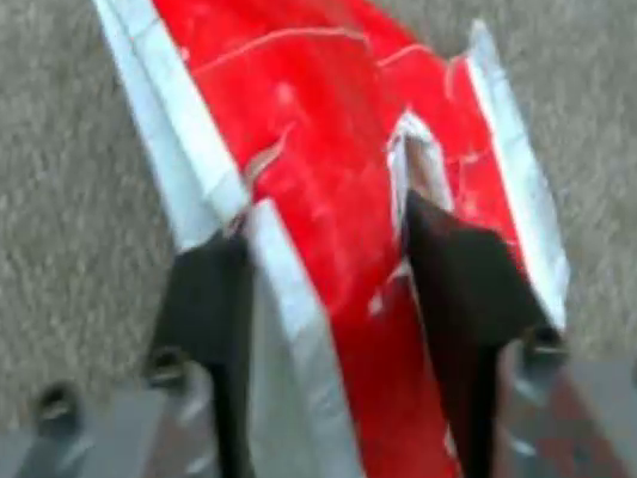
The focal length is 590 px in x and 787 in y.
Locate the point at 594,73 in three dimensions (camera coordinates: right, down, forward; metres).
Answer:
(0.086, -0.039, 0.187)

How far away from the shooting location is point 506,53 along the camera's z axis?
0.179 meters

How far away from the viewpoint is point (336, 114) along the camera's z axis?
11.8cm

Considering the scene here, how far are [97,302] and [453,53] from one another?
0.364 feet

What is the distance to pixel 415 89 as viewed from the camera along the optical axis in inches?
5.57

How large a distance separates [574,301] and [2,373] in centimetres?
14.4

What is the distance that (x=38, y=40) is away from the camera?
0.138 m

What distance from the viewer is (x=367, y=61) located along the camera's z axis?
13.4cm

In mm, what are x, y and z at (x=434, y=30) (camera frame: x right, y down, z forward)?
(34, -46, 173)

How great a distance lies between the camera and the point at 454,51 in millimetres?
173

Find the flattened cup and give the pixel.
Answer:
(311, 109)

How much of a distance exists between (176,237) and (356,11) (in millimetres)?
59

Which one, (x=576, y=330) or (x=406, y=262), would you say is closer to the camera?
(x=406, y=262)

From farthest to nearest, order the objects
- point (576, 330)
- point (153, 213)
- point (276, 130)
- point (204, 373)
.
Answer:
1. point (576, 330)
2. point (153, 213)
3. point (276, 130)
4. point (204, 373)

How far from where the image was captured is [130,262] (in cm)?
13.6

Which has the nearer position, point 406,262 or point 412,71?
point 406,262

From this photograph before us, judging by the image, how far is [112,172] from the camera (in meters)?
0.138

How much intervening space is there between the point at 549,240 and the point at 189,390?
10.8 centimetres
